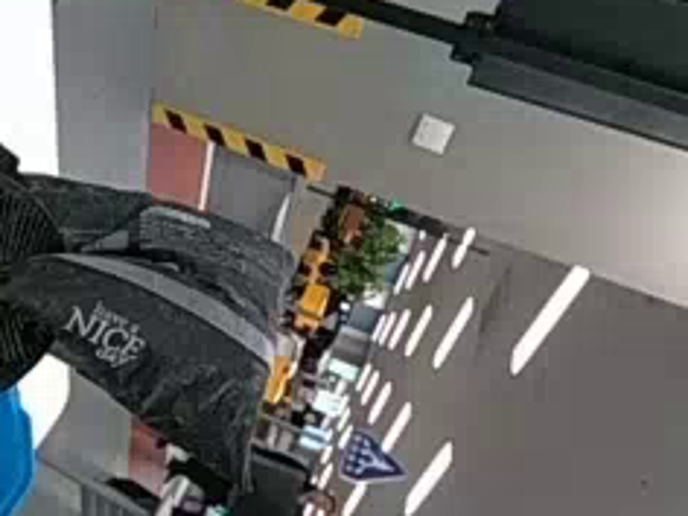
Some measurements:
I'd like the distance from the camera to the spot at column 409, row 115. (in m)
around 2.42 meters

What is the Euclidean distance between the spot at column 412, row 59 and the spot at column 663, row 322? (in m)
around 2.04 meters

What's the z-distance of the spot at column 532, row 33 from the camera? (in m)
around 1.50 meters

